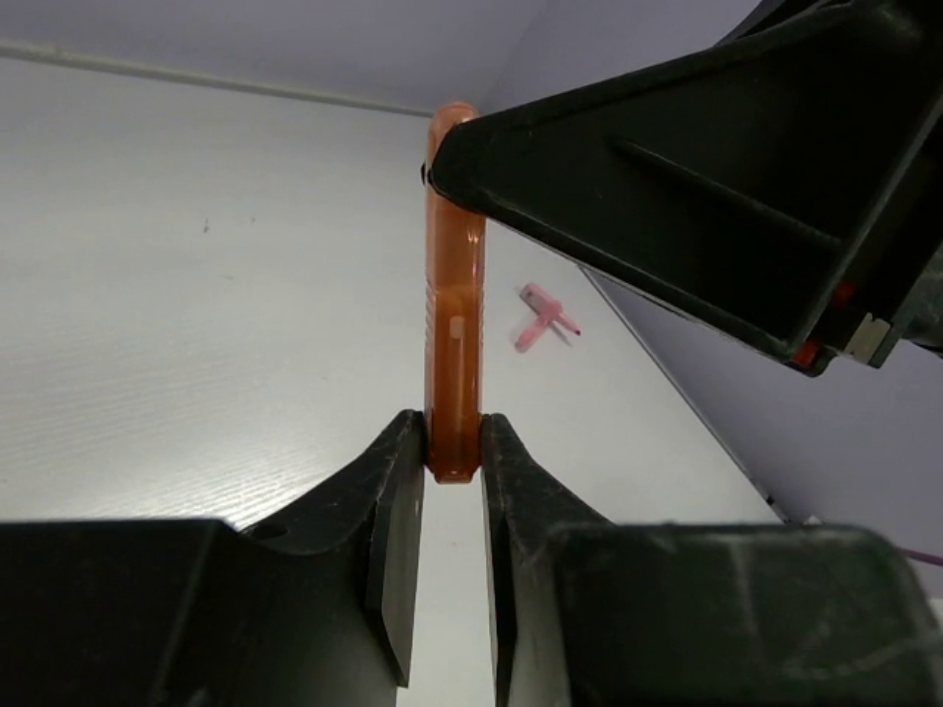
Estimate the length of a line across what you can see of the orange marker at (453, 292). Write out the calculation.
Physical size ≈ 1.3 cm
Edges: (426, 293), (482, 292)
Size in the image = √((482 - 426)² + (293 - 292)²) = 56 px
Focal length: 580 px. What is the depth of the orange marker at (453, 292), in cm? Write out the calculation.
Distance from the camera = focal length × physical size / size in the image = 580 × 1.3 / 56 = 13.5 cm
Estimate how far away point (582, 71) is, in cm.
77.3
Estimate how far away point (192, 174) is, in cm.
48.3
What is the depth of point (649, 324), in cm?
77.6
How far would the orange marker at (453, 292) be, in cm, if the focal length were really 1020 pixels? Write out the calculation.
Distance from the camera = focal length × physical size / size in the image = 1020 × 1.3 / 56 = 23.7 cm
